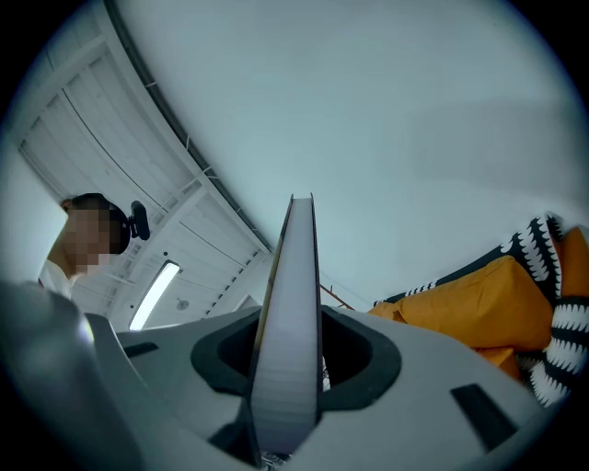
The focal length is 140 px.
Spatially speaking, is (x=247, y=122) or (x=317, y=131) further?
(x=247, y=122)

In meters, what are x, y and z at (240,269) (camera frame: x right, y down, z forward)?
(-1.181, 0.766, 2.828)

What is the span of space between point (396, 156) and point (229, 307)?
10.824 feet

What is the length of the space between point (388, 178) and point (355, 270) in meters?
0.884

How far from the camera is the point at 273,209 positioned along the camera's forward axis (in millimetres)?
1171

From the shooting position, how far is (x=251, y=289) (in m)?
2.714

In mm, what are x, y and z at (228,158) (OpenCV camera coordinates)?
(-509, -578, 923)

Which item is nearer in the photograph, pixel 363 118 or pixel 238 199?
pixel 363 118

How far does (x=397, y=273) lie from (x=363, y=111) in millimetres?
816

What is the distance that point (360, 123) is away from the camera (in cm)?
28.9

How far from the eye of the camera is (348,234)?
0.744 metres

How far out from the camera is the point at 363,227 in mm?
618

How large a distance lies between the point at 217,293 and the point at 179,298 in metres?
0.807

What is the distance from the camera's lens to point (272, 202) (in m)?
1.081

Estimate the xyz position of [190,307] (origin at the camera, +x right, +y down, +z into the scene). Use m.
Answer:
(-1.977, 1.387, 2.082)

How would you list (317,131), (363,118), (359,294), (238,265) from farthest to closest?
1. (238,265)
2. (359,294)
3. (317,131)
4. (363,118)

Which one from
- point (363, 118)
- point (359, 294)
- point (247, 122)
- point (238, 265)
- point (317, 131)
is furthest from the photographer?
point (238, 265)

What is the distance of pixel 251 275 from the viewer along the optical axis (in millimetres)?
2831

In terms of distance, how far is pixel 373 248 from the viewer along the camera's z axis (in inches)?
27.10

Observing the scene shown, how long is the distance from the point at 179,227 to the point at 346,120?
203.0 cm

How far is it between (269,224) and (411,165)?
5.005 feet

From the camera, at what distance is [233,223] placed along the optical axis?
217.4 centimetres

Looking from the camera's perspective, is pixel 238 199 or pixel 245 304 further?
pixel 245 304
